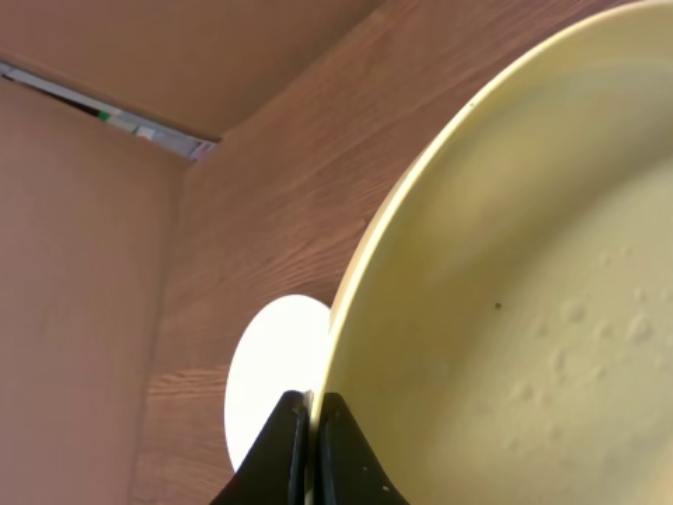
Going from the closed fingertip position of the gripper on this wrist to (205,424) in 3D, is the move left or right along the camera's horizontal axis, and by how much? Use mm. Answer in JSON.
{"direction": "left", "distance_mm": 153}

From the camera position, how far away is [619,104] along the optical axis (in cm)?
12.5

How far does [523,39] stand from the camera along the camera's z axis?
346 millimetres

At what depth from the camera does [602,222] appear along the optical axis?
13.9 centimetres

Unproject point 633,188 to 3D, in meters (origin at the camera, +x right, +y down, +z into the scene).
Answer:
(0.088, -0.019, 0.140)

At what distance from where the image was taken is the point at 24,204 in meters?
0.66

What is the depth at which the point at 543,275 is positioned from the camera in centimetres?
13.4

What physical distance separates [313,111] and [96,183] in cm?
42.2

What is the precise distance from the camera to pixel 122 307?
0.72 m

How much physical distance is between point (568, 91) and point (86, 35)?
25.92 inches

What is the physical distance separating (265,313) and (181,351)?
25.1 cm

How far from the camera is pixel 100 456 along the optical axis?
0.65 metres

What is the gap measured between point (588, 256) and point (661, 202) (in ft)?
0.10

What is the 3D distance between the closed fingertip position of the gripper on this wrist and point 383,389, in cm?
2.4

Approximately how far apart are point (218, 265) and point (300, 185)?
0.629ft

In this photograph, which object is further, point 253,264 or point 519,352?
point 253,264

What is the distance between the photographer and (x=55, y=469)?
2.000ft

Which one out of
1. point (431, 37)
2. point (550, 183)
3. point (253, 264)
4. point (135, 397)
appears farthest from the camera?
point (135, 397)

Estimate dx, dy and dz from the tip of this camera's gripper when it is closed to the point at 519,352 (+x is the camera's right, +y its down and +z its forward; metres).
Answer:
(0.059, -0.005, 0.039)

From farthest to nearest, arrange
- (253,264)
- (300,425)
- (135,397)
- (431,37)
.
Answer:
1. (135,397)
2. (253,264)
3. (431,37)
4. (300,425)

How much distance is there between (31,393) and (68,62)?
0.48 m

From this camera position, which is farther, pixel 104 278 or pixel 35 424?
pixel 104 278

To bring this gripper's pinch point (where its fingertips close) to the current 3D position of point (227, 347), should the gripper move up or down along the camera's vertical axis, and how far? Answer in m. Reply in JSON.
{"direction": "down", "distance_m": 0.082}

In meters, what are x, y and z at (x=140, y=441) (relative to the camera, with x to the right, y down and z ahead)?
(-0.298, 0.287, 0.673)

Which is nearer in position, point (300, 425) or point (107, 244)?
point (300, 425)

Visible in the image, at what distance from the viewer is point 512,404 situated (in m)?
0.14

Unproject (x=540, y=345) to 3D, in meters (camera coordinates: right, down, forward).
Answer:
(0.059, 0.027, 0.136)
